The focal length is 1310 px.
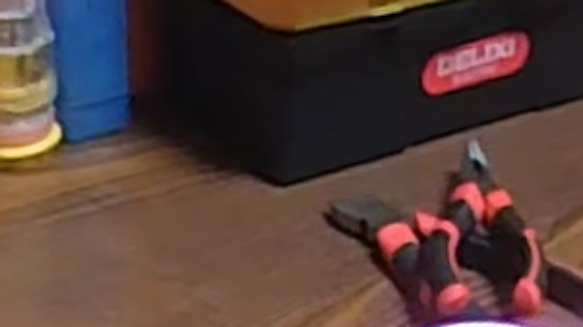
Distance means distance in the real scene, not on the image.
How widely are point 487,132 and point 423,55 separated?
0.329ft

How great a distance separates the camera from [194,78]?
2.317 feet

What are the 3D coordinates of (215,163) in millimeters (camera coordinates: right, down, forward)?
(-40, 0, 704)

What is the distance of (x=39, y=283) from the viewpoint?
2.001 ft

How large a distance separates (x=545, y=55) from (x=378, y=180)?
15.2 cm

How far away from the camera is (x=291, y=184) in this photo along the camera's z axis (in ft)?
2.26

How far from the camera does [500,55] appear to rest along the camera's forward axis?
2.456 ft

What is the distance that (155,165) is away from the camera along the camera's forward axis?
2.299 feet

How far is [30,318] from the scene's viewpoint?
58.6 centimetres

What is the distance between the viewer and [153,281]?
0.62 metres

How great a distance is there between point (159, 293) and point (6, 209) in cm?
10.3

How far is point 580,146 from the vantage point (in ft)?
2.55

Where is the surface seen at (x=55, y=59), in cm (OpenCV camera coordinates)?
(-12.1, -5.4, 68.9)

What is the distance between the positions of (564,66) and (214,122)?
0.746 feet

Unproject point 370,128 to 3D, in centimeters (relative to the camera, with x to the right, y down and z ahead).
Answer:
(4.3, -1.9, 71.3)

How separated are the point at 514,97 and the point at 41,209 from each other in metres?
0.29

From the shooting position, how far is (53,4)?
2.231 feet
